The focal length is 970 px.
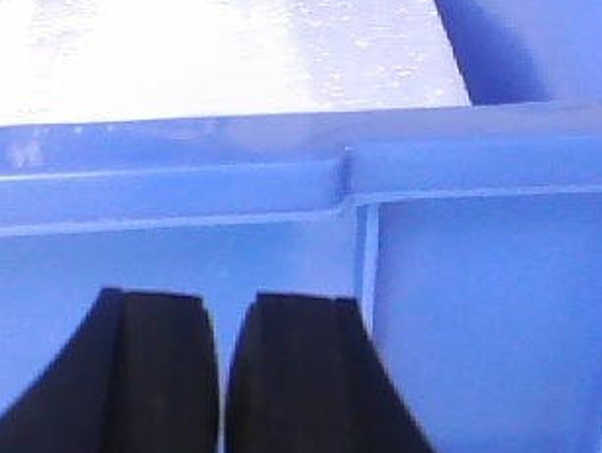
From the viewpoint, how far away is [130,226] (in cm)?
20.3

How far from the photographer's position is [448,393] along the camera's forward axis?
0.274 meters

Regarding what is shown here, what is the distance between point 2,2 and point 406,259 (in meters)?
0.358

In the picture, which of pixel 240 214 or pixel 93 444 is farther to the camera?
pixel 240 214

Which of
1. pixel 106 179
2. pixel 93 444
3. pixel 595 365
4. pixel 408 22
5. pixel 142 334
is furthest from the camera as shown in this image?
pixel 408 22

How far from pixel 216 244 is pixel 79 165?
0.044 m

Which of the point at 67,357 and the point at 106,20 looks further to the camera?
the point at 106,20

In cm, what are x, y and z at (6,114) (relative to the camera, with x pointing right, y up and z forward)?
(-12.6, 4.8, 40.4)

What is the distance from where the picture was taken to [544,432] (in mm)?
287

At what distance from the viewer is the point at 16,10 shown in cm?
50.5

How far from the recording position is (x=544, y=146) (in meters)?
0.209

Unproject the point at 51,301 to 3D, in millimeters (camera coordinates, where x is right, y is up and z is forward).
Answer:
(-61, -19, 237)

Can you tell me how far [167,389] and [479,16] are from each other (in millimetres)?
380

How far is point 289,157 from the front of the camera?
0.657 feet

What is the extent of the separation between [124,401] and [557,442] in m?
0.218

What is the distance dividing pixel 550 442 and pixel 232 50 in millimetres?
240

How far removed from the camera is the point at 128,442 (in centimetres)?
9.0

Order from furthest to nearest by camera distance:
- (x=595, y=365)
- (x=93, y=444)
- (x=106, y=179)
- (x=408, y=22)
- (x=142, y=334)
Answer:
(x=408, y=22), (x=595, y=365), (x=106, y=179), (x=142, y=334), (x=93, y=444)

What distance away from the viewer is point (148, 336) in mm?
107

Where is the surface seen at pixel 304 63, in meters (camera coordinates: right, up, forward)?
(0.002, 0.074, 0.441)

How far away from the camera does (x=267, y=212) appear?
20.5 cm

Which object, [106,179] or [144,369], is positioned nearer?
[144,369]

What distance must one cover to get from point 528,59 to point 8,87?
8.82 inches
